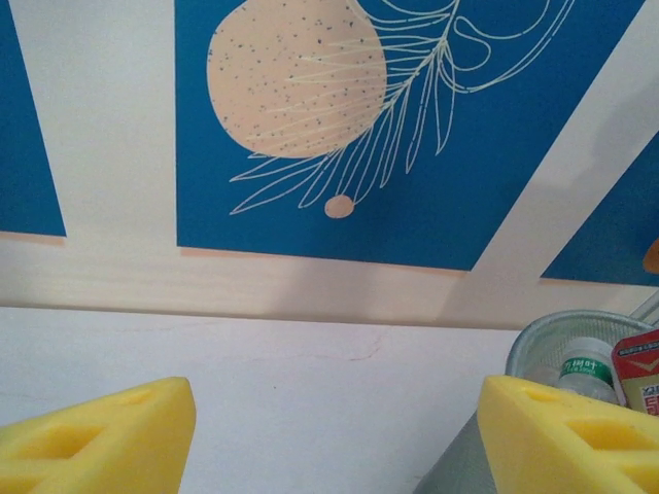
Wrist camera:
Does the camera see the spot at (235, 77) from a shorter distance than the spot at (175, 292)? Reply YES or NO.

YES.

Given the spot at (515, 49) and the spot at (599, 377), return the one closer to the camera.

spot at (599, 377)

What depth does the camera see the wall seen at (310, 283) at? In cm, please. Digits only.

58.1

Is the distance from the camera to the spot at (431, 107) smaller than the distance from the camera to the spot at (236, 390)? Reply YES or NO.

YES.

